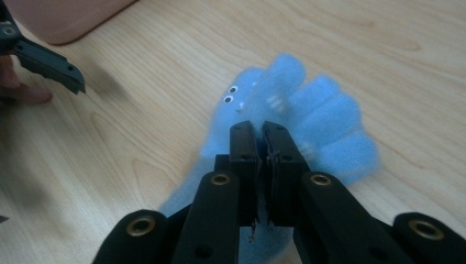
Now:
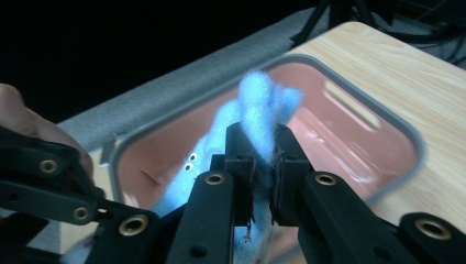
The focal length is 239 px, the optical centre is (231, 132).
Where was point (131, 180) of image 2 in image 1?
out of view
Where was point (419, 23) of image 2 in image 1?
out of view
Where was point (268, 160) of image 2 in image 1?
moved
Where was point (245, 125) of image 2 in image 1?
moved
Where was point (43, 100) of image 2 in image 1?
out of view
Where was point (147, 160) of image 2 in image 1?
out of view
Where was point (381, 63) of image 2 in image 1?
out of view
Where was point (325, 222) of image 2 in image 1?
on the gripper
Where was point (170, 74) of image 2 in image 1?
out of view
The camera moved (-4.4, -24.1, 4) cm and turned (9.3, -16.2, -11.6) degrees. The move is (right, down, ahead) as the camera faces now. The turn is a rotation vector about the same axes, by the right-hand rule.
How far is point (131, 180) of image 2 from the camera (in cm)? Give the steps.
Same point in image 1: out of view, so can't triangulate
Estimated depth: about 27.5 cm
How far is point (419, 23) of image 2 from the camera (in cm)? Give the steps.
Same point in image 1: out of view, so can't triangulate
Estimated depth: about 122.6 cm
